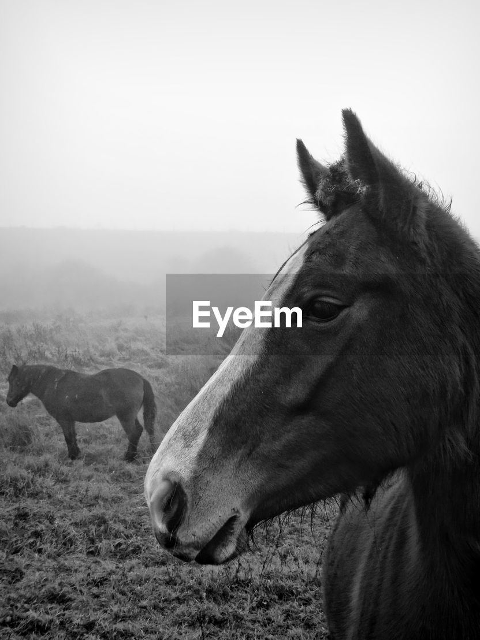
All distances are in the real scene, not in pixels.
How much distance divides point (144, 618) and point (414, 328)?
4.04 meters

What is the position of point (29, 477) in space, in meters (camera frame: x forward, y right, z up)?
(7.13, -3.38, -2.53)

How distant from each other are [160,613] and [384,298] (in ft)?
13.4

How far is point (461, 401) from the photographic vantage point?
1622 millimetres

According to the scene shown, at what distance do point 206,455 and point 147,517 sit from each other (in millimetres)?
5328

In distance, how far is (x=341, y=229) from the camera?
5.57 feet

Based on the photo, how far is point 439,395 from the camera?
62.8 inches

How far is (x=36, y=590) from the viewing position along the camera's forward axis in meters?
4.50

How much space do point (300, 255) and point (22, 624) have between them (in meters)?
4.34

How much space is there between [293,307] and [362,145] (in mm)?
640

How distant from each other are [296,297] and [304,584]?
4140 millimetres

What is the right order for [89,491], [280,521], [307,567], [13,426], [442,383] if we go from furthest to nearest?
[13,426] → [89,491] → [307,567] → [280,521] → [442,383]

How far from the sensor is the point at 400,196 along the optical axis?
1602mm

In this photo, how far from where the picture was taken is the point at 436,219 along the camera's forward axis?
5.66ft

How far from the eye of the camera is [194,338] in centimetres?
1388

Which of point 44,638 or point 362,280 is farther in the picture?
point 44,638

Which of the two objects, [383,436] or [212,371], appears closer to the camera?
[383,436]

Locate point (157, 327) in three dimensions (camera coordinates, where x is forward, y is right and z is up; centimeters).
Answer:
(1733, -325, -31)

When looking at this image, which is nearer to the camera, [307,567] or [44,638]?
[44,638]

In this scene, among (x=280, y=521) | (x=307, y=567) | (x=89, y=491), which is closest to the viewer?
(x=280, y=521)

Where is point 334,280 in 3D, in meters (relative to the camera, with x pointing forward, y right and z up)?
(1.60, 0.35, 0.15)

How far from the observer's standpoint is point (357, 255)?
5.34 feet

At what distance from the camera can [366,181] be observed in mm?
1641
